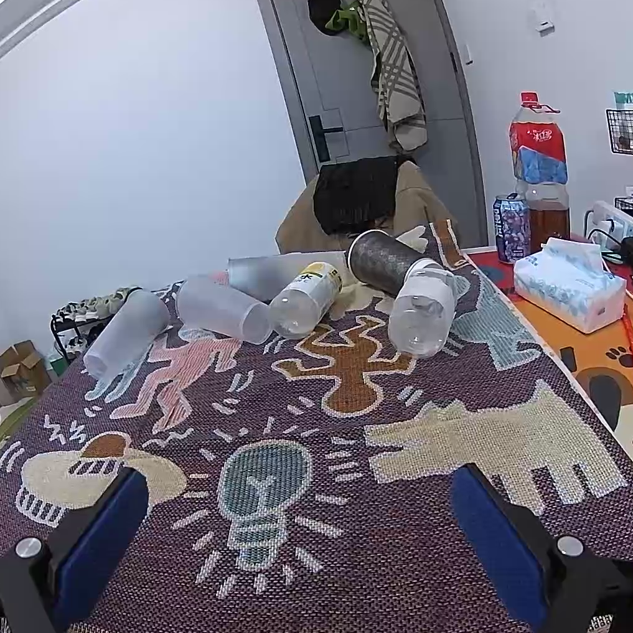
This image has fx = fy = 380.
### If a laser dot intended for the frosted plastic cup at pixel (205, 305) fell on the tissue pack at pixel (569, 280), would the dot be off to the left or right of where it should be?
right

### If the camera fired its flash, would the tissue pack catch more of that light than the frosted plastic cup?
yes

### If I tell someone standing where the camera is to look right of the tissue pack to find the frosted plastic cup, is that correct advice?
no

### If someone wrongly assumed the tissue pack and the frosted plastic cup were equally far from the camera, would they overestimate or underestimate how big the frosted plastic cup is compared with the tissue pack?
underestimate

